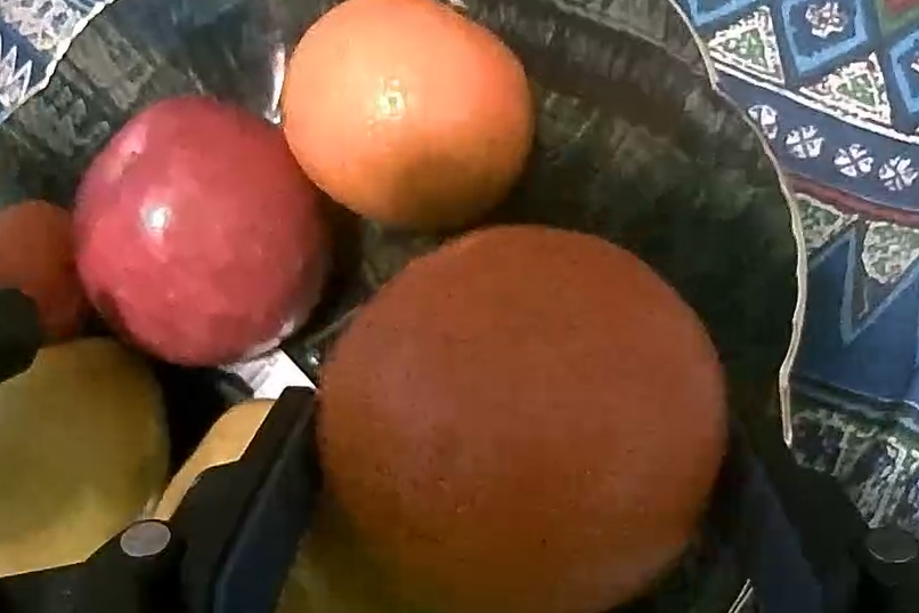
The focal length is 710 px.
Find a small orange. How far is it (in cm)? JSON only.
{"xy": [404, 103], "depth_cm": 15.4}
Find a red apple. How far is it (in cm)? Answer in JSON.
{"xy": [201, 222], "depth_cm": 14.7}
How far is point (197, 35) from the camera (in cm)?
22.6
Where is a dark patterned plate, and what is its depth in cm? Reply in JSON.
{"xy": [726, 211], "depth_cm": 13.9}
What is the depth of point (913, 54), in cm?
18.0
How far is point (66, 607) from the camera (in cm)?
6.2
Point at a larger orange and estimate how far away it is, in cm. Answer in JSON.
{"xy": [523, 402], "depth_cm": 8.3}
